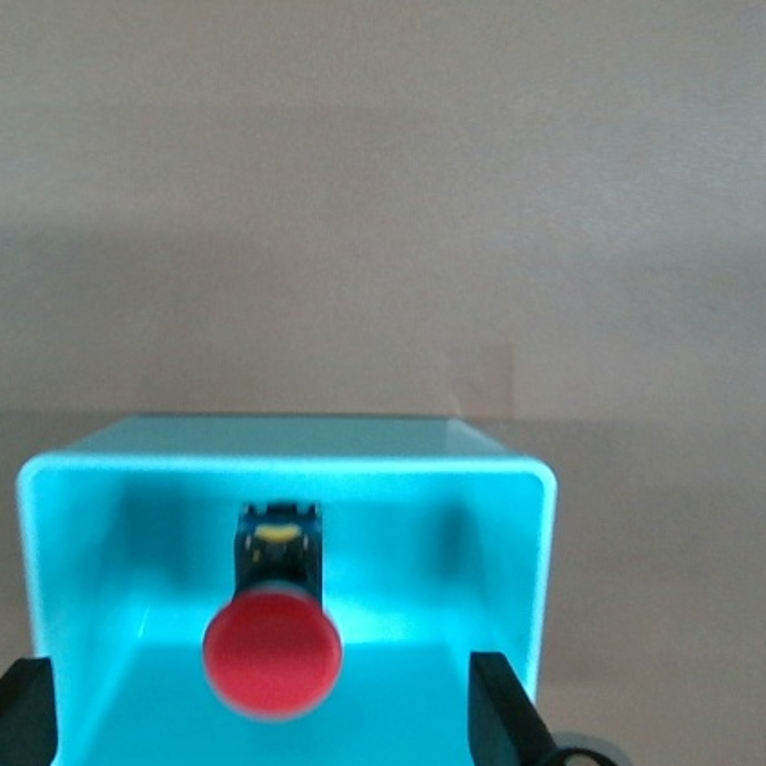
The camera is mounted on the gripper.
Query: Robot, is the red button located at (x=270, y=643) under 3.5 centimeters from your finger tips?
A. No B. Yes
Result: B.
